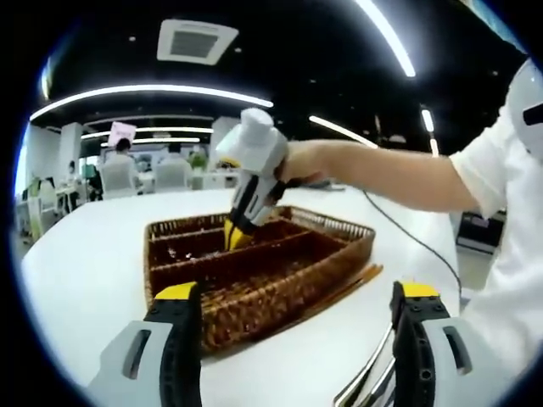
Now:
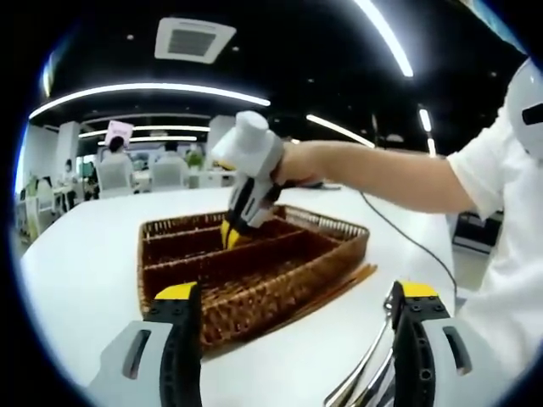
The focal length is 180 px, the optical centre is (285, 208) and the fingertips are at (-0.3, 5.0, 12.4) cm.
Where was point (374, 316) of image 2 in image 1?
[380, 316]
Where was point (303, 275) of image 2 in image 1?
[311, 276]
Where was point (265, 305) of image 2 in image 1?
[274, 305]
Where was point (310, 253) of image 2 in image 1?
[317, 254]
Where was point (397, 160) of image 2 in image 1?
[400, 159]
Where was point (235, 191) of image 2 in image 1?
[238, 190]
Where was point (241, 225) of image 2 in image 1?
[244, 223]
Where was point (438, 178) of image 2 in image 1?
[440, 177]
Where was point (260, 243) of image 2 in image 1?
[267, 244]
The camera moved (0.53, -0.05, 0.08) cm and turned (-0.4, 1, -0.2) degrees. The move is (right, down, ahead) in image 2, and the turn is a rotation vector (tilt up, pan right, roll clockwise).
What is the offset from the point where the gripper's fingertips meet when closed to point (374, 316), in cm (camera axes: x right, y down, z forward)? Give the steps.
Match in image 1: (380, 316)
Lens distortion: too large to triangulate
Estimated depth ~ 15.8 cm
Right of the camera ~ 10.1 cm
Down from the camera ~ 12.2 cm
Offset = (right, down, depth) - fingertips = (10.1, 12.2, 15.8) - (-0.3, 5.0, 12.4) = (10.4, 7.2, 3.4) cm
Between the fingers? no
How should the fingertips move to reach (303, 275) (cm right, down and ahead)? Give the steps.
Match in image 1: (311, 276)
Lens distortion: small
Without the rotation = (311, 276) rotated by (0.4, -1, 0.2) degrees = (308, 274)
Parallax in x = 308 - 303 = 5 px, too small to triangulate
Estimated depth ~ 17.2 cm
Right of the camera ~ 1.8 cm
Down from the camera ~ 6.8 cm
Offset = (right, down, depth) - fingertips = (1.8, 6.8, 17.2) - (-0.3, 5.0, 12.4) = (2.1, 1.8, 4.8) cm
Between the fingers? no
